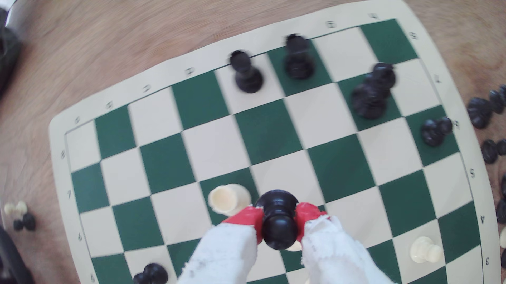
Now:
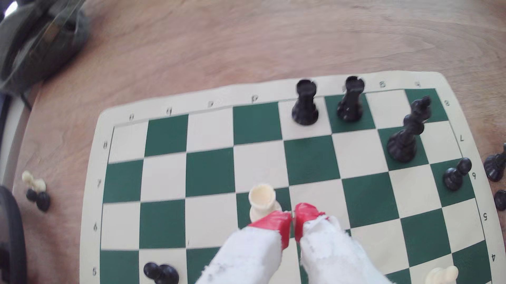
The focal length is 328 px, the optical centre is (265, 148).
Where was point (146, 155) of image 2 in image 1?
[103, 158]
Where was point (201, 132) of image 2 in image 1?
[147, 122]
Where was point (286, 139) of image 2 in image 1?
[235, 112]
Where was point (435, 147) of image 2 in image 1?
[408, 94]
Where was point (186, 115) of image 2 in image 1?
[125, 106]
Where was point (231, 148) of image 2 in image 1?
[180, 134]
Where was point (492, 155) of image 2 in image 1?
[477, 98]
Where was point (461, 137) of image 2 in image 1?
[436, 77]
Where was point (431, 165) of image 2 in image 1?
[405, 118]
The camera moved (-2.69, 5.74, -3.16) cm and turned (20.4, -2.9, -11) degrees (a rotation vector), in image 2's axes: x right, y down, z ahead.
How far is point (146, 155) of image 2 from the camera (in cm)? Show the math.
Same point in image 1: (103, 158)
Lens distortion: too large to triangulate
Depth by eye ≈ 24.9 cm
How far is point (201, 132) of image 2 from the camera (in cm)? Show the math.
Same point in image 1: (147, 122)
Lens distortion: too large to triangulate
Depth by eye ≈ 25.6 cm
